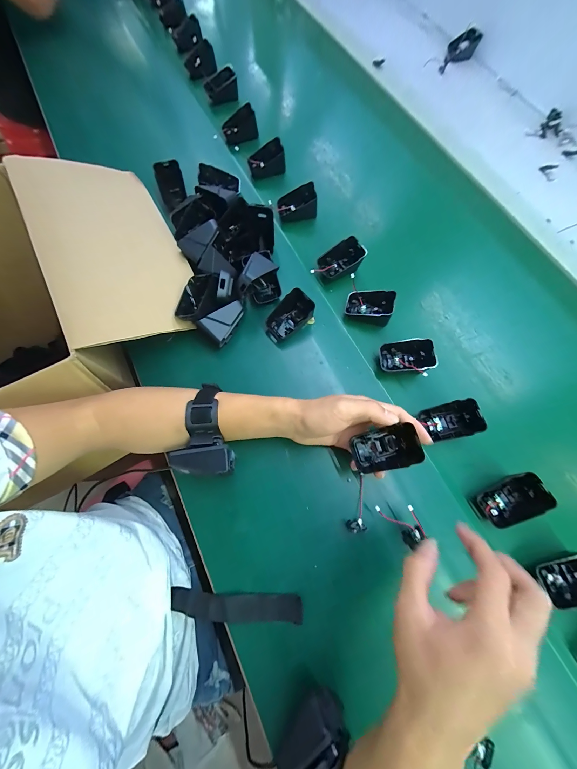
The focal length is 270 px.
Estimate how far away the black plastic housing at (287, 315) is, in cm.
38.2
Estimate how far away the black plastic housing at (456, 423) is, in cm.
34.3
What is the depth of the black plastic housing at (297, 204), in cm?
45.4
